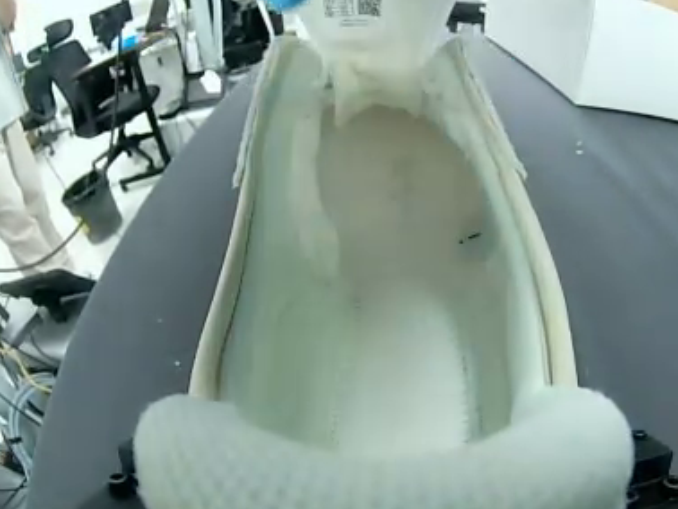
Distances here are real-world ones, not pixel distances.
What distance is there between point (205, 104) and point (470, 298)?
186.4cm

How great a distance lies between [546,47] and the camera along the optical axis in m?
0.374

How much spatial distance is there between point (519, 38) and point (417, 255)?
0.479 m

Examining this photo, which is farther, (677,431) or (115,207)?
(115,207)

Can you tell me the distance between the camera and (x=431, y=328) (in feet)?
0.484

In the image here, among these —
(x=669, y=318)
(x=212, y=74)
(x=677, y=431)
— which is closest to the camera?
(x=677, y=431)

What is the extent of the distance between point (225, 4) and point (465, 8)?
1.711 meters

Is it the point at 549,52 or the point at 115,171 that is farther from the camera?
the point at 115,171

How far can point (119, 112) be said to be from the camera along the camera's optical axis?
1591 mm

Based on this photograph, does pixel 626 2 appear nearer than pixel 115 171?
Yes

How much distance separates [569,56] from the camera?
1.067 ft

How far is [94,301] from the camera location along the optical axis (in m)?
0.201

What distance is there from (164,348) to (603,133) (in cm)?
38.8

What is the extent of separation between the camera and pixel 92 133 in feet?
5.322

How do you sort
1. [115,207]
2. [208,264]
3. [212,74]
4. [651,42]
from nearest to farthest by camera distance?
[208,264] → [651,42] → [115,207] → [212,74]

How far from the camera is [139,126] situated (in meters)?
2.080

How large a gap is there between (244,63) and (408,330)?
7.901ft

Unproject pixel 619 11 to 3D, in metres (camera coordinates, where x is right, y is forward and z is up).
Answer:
(0.266, 0.245, 0.257)

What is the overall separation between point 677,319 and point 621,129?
25.0 centimetres

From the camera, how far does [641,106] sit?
31.5 cm

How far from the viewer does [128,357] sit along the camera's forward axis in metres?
0.167

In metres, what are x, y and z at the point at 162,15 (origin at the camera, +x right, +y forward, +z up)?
(-0.983, 1.556, 1.256)

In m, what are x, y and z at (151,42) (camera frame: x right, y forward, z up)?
(-1.001, 1.555, 1.083)
